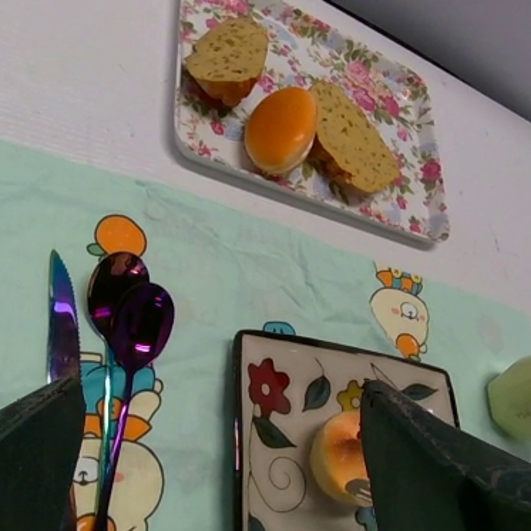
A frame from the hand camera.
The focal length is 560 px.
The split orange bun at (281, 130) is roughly 55 mm across.
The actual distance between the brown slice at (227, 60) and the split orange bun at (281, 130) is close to 72 mm.
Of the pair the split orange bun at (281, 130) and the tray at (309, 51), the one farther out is the tray.
